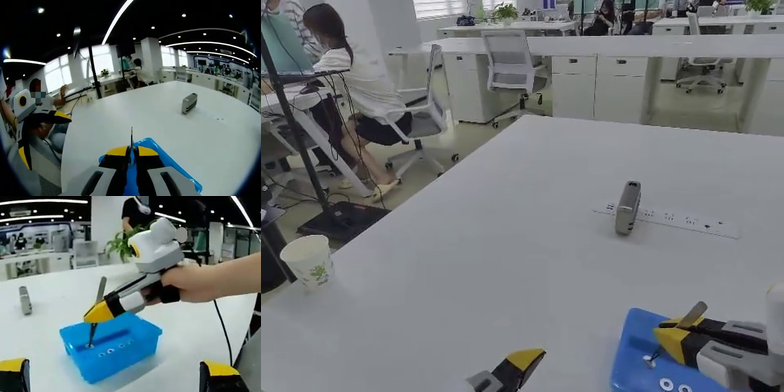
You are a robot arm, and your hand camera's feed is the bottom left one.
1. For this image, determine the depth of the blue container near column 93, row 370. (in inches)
roughly 8.3 in
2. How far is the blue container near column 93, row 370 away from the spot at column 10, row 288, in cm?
roughly 74.8 cm
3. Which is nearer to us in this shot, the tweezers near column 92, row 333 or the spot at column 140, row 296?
the spot at column 140, row 296
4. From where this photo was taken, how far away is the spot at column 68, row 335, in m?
roughly 0.286 m
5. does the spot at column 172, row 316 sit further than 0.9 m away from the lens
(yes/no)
no
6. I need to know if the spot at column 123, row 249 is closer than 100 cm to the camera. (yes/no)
yes
